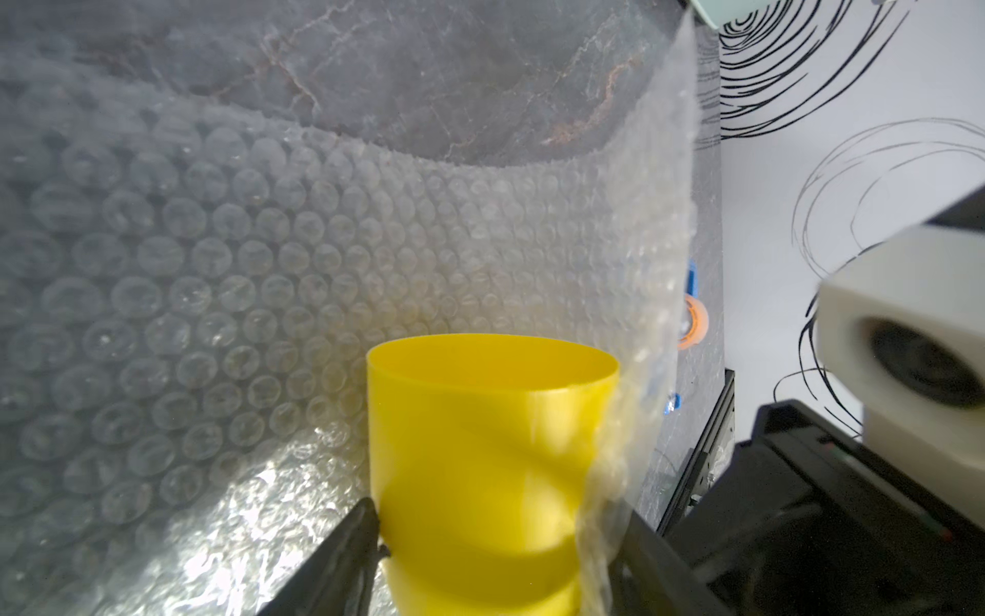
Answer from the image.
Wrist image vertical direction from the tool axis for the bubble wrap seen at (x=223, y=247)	Up
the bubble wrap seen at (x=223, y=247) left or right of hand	Left
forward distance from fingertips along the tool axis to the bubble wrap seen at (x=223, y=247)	3.1 cm
